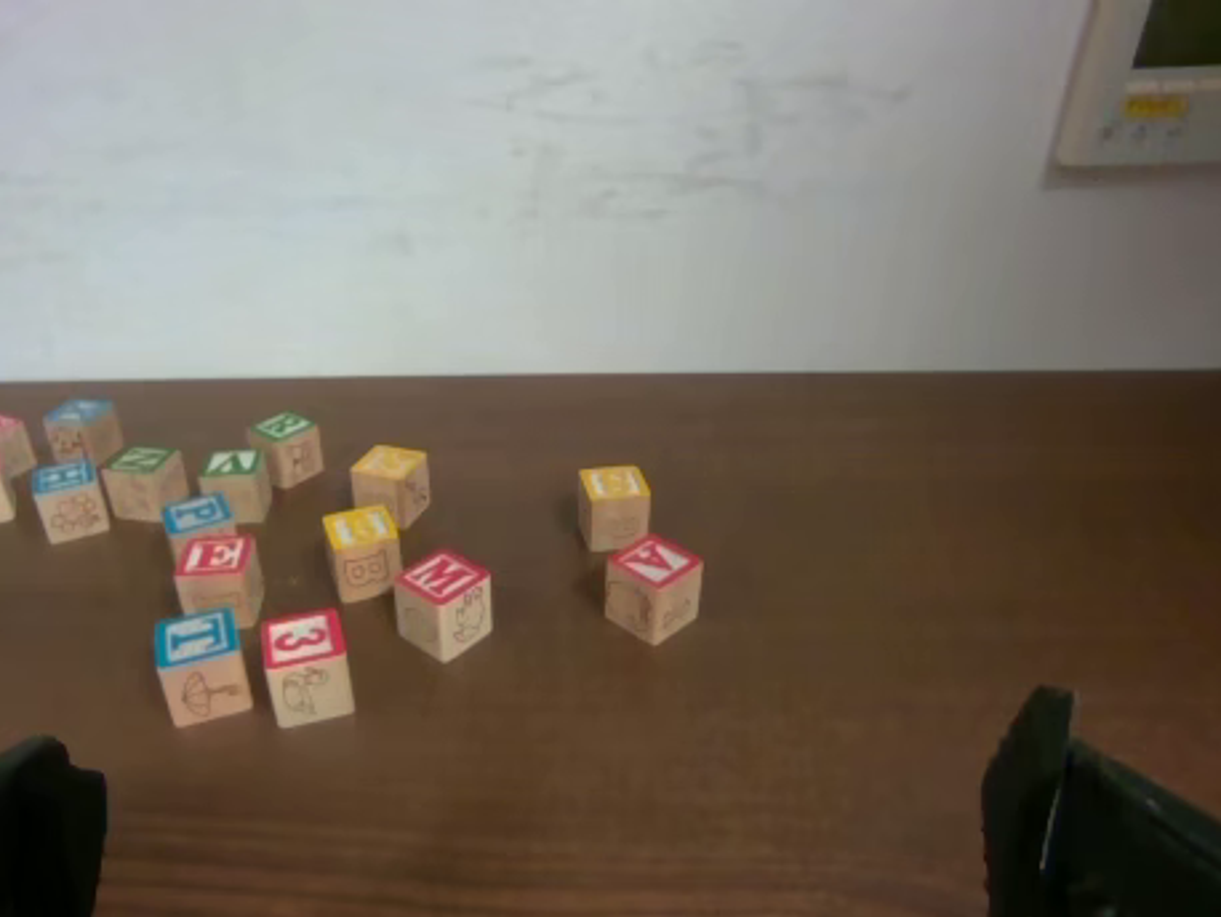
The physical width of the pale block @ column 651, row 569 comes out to 1.6 inches.
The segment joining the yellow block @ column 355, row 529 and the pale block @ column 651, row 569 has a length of 5.3 inches.
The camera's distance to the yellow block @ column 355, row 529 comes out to 15.7 inches.
